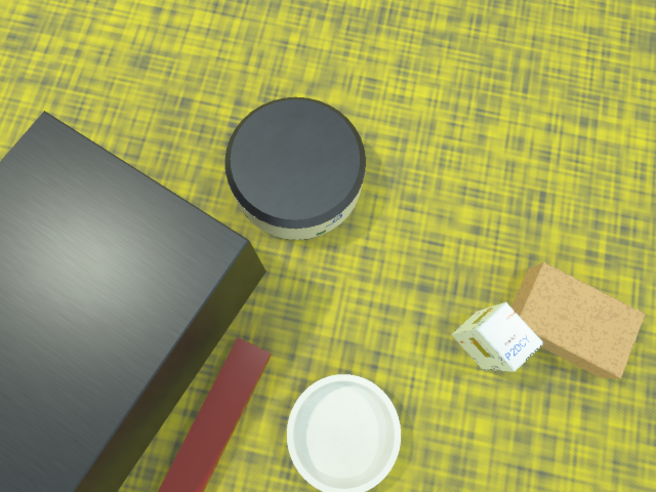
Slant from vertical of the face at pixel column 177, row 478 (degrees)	90°
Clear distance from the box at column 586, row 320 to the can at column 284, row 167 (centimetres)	12cm
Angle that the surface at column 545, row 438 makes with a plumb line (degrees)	90°
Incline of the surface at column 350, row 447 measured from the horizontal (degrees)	0°
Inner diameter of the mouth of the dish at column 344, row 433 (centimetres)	6cm
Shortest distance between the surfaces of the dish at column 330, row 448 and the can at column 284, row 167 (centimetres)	8cm
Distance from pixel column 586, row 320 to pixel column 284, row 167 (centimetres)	20cm
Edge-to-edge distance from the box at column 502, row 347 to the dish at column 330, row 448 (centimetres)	6cm
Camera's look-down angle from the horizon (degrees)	76°
